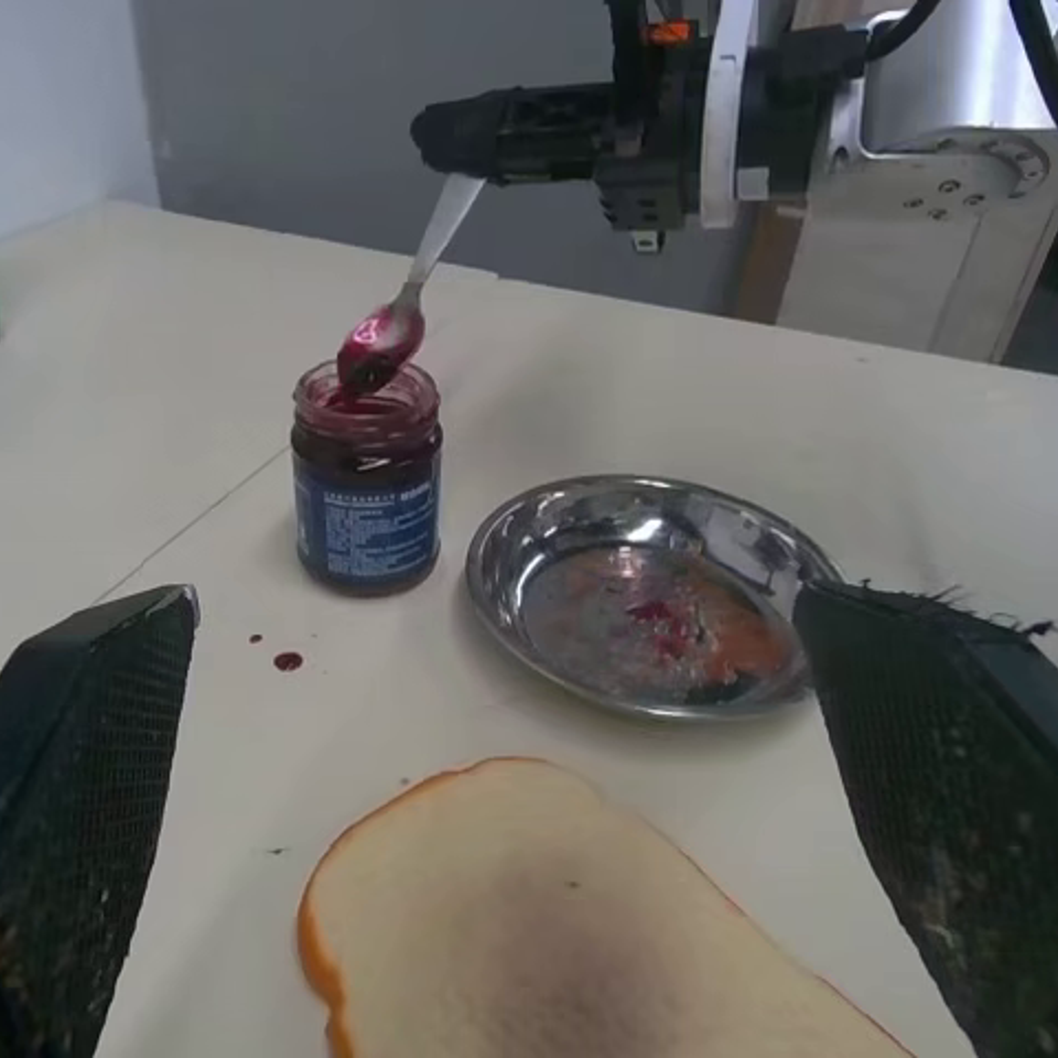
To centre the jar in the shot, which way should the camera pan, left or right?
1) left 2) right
1

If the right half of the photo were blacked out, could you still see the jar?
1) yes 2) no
1

